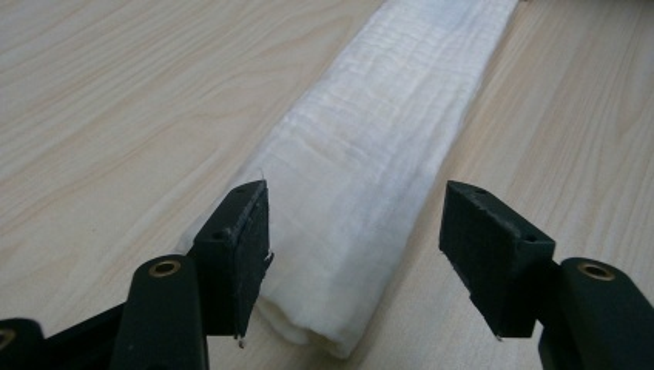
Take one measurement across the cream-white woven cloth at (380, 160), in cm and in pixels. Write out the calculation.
Real size ≈ 8.0 cm
Edges: (286, 117), (432, 184)
Size in pixels = sqrt((432 - 286)^2 + (184 - 117)^2) = 161 px
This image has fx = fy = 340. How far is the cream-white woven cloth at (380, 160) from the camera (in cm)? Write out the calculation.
Distance = focal length * real size / size in pixels = 340 * 8.0 / 161 = 16.9 cm
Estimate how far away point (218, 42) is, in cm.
19.7
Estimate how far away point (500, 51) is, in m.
0.21
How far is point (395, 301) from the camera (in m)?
0.13
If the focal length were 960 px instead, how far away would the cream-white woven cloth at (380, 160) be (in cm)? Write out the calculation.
Distance = focal length * real size / size in pixels = 960 * 8.0 / 161 = 47.7 cm
